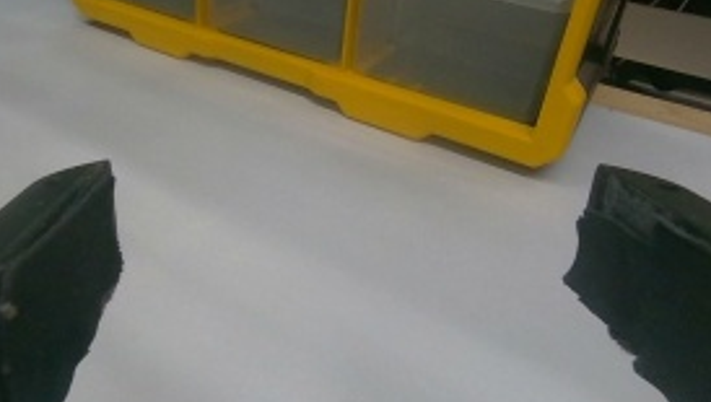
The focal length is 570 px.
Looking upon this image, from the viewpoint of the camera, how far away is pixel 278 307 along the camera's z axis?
22.3 centimetres

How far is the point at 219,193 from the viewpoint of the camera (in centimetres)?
27.8

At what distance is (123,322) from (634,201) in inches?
7.14

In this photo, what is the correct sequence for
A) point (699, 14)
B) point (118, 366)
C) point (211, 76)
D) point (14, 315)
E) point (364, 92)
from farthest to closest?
point (699, 14) → point (211, 76) → point (364, 92) → point (118, 366) → point (14, 315)

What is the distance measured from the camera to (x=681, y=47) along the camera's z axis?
1.670m

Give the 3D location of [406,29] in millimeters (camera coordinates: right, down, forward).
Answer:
(28, -98, 323)

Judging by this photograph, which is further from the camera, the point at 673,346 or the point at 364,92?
the point at 364,92

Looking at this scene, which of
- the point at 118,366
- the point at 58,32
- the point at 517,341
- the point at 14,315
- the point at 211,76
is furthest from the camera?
the point at 58,32

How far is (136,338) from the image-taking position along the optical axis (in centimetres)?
20.1

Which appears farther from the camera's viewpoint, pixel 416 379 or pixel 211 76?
pixel 211 76

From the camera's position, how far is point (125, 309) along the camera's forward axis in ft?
0.693

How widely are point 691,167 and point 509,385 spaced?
216 mm

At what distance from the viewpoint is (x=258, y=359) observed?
0.202 meters

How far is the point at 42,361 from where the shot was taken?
69 millimetres

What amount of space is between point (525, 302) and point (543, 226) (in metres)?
0.057

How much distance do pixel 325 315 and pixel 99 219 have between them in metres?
0.149

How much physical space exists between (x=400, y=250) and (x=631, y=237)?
177 mm

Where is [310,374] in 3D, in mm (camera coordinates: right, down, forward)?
(-16, 60, 200)

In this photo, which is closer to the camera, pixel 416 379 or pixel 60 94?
pixel 416 379

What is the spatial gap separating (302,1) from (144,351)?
0.779 ft

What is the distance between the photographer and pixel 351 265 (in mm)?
247

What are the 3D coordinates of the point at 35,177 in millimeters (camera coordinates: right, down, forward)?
(-163, -11, 270)

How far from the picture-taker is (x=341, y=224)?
0.883 feet
